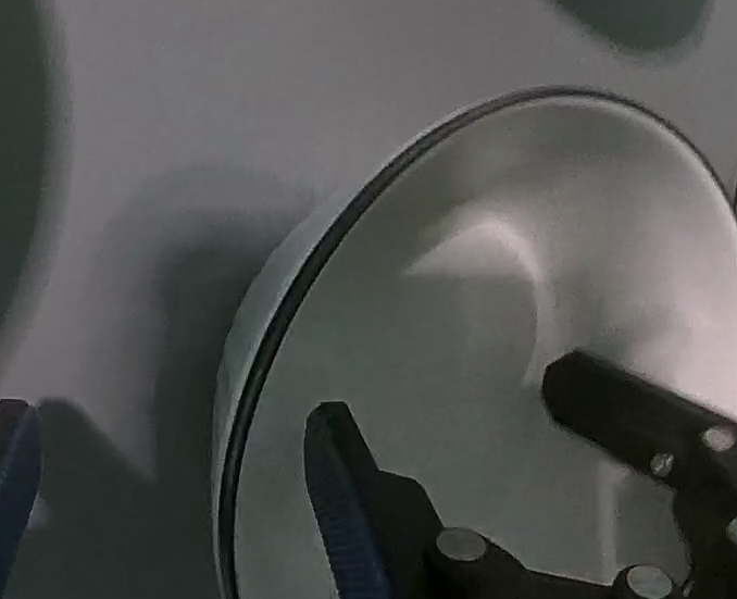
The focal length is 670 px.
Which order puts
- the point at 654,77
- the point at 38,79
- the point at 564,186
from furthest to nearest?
the point at 654,77 > the point at 564,186 > the point at 38,79

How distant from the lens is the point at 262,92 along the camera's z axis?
12.6 centimetres

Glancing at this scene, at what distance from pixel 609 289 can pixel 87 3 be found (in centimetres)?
13.4

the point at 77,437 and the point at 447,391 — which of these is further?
the point at 447,391

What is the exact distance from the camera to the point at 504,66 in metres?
0.151

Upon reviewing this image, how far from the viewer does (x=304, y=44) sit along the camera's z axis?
12.9cm

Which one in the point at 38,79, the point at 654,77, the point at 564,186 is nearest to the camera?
the point at 38,79

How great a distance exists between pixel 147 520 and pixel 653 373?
0.122 metres

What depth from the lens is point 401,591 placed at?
7.7 centimetres

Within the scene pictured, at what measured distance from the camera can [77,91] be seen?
0.362ft

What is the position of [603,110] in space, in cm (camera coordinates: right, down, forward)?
(5.0, -3.6, 12.8)

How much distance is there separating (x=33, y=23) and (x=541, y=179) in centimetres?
11.0

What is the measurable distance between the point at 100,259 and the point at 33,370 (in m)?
0.025

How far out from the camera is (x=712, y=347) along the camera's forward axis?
0.146 m

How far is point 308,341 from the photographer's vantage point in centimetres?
13.7

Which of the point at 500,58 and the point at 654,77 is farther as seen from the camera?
the point at 654,77

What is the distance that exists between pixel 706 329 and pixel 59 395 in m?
0.145

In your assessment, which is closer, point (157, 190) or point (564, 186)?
point (157, 190)

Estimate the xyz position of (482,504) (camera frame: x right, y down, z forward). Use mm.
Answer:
(30, 50, 159)

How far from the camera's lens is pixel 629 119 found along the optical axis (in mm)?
130

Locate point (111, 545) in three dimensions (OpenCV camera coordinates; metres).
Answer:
(-0.050, 0.052, 0.124)

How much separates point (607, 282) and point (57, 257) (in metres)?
0.125

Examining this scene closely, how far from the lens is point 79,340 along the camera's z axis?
117 millimetres
